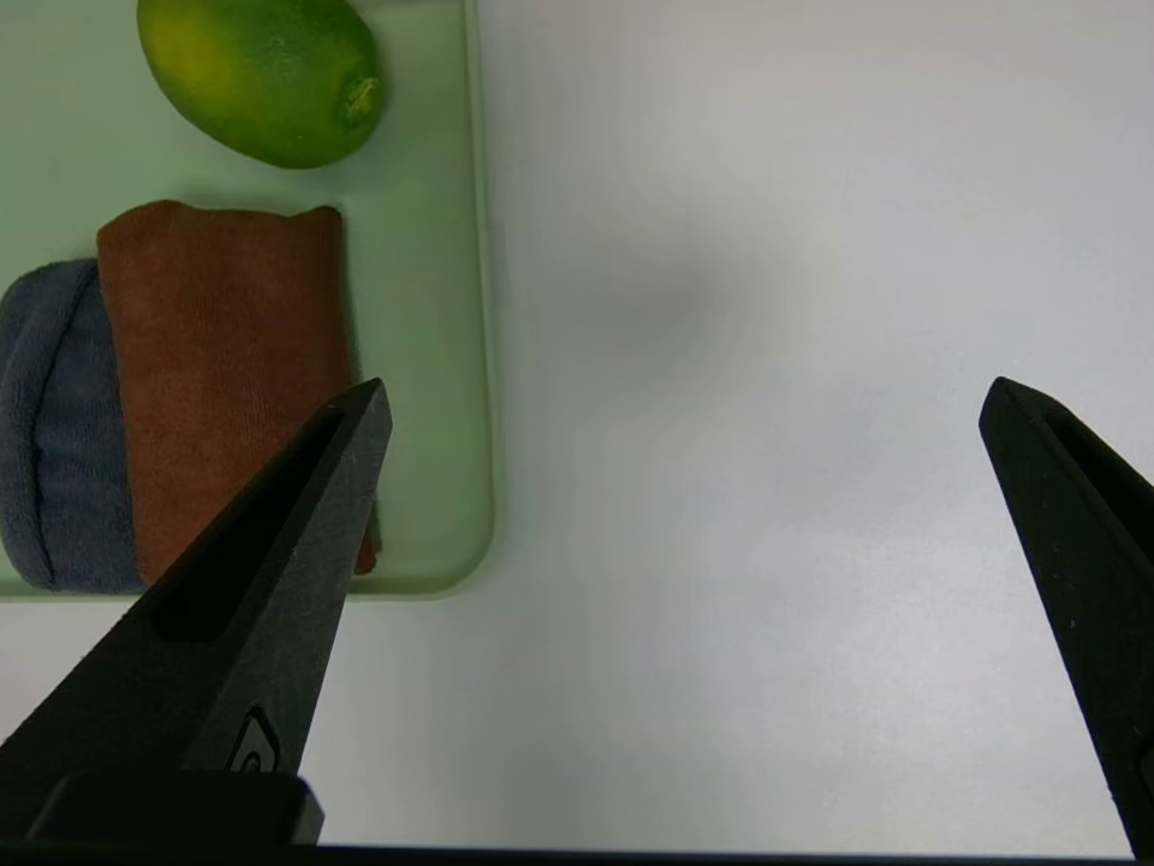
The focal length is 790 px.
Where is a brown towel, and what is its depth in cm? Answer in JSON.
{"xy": [221, 278], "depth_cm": 26.4}
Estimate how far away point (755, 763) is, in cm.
29.5
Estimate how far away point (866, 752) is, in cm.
28.9
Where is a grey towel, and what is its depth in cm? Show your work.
Position in the image: (57, 422)
Edge pixels: (35, 271), (73, 591)
Apparent size = √((73 - 35)² + (591 - 271)²) = 322 px
Real size ≈ 12.1 cm
Depth = focal length · real size / apparent size = 790 · 12.1 / 322 = 29.7 cm
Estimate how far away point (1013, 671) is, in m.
0.282
